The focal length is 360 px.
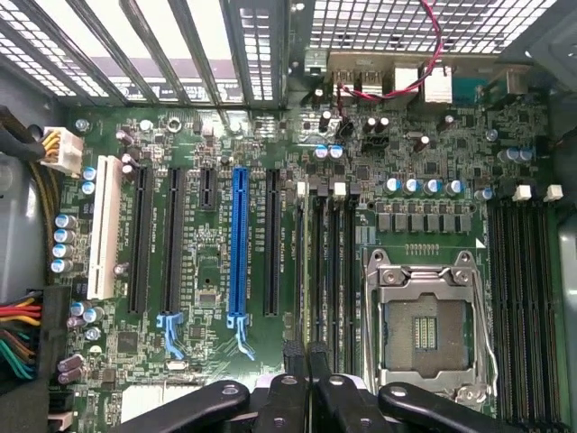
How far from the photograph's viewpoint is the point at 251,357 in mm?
201

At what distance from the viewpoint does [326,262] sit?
22.6 cm

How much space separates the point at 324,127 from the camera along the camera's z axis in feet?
0.78

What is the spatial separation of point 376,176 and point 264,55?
10.5cm

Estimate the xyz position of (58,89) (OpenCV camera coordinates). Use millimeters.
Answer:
(-141, -80, 215)

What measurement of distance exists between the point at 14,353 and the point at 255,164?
0.17 m

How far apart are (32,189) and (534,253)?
0.32 m

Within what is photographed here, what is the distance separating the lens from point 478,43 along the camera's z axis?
197 mm

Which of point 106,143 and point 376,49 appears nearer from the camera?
point 376,49

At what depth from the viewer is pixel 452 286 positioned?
0.22 meters

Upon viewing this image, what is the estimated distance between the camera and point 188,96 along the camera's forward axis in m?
0.22

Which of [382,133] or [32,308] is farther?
[382,133]

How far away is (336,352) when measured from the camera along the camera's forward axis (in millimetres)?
218

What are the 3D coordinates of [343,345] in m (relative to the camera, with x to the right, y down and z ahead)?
(0.034, 0.077, 0.220)

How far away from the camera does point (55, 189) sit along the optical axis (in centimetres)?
22.2

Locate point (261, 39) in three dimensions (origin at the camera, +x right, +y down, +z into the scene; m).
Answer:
(-0.012, -0.084, 0.163)

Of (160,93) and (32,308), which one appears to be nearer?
(32,308)

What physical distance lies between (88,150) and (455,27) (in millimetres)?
230

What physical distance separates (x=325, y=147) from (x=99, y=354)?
0.627ft

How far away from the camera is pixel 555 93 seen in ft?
0.78

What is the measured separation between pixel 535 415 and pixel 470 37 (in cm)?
22.7
